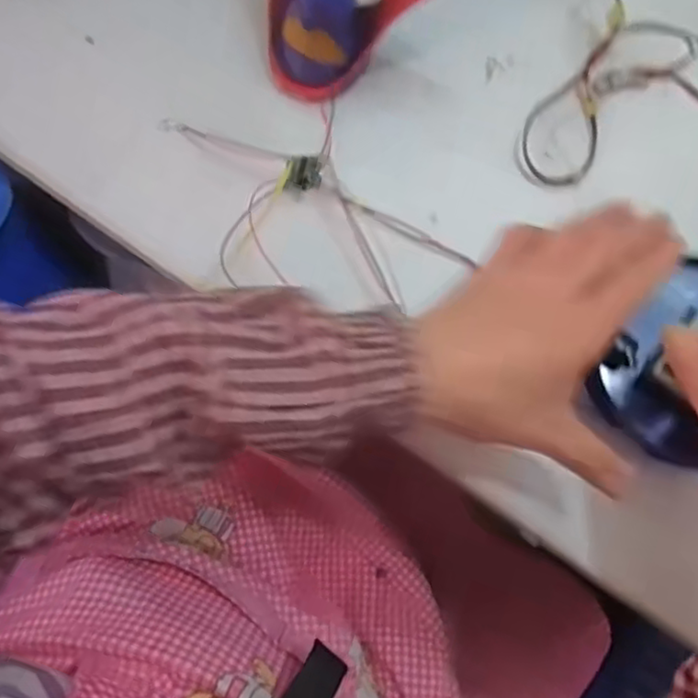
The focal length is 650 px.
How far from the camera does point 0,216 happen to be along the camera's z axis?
1.334ft

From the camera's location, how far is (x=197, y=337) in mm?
270

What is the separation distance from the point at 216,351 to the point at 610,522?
23.1cm

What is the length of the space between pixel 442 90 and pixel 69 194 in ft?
0.800

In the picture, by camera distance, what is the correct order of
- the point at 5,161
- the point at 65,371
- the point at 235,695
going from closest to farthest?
the point at 65,371
the point at 235,695
the point at 5,161

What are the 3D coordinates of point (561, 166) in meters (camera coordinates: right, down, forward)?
(0.127, -0.109, 0.408)

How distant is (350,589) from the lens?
507 millimetres

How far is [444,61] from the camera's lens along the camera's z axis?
16.68 inches

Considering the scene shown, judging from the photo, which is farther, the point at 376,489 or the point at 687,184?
the point at 376,489

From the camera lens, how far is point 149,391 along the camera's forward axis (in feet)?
0.846

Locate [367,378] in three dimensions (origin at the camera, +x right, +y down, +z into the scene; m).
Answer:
(0.008, 0.013, 0.276)

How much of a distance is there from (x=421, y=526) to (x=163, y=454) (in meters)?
0.515

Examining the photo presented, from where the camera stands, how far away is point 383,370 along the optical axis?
27.9 centimetres

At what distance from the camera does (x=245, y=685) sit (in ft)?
1.149

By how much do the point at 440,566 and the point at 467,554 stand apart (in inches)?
1.25

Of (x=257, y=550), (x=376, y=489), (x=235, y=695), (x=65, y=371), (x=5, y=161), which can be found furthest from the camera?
(x=376, y=489)

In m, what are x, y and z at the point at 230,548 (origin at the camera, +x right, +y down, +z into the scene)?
(-0.086, 0.145, 0.464)

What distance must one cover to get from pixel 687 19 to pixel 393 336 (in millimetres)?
401

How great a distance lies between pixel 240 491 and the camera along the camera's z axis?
48.7cm

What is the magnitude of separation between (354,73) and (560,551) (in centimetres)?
29.8

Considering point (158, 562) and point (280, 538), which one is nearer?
point (158, 562)

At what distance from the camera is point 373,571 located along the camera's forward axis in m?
0.515

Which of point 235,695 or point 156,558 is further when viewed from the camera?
point 156,558
